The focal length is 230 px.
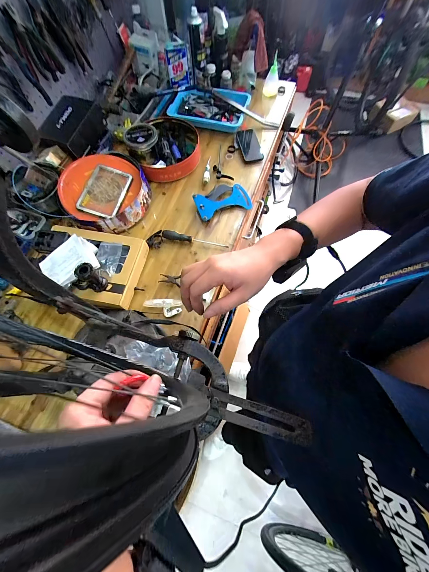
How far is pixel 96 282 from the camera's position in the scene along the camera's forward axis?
2.024 ft

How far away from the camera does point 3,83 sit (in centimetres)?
65.1

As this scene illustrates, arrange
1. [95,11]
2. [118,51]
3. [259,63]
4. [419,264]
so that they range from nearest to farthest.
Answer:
[419,264], [95,11], [118,51], [259,63]

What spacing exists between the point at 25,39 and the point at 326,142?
2.013 metres

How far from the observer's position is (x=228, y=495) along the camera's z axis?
1.168 metres

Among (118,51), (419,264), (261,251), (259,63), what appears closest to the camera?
(419,264)

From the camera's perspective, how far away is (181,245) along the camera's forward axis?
0.766m

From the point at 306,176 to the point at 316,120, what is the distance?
405 mm

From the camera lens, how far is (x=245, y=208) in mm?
821

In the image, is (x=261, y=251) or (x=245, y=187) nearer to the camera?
(x=261, y=251)

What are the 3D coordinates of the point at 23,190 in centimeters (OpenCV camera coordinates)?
(-61.4, -30.9, 73.0)

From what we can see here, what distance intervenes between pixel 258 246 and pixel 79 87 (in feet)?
3.580

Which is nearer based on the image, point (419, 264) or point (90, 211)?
point (419, 264)

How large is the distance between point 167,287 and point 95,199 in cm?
38.8

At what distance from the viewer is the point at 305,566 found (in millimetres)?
706

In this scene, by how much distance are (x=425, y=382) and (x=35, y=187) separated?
101.6 centimetres

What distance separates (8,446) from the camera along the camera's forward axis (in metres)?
0.753

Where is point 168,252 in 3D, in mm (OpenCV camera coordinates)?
(-155, -113, 756)

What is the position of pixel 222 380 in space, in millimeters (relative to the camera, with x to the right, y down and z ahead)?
(10, 115, 277)

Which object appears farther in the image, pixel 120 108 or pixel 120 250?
pixel 120 108

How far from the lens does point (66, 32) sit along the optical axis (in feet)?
2.448

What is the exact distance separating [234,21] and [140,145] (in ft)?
2.099

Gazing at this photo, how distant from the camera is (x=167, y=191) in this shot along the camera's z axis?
0.869 m
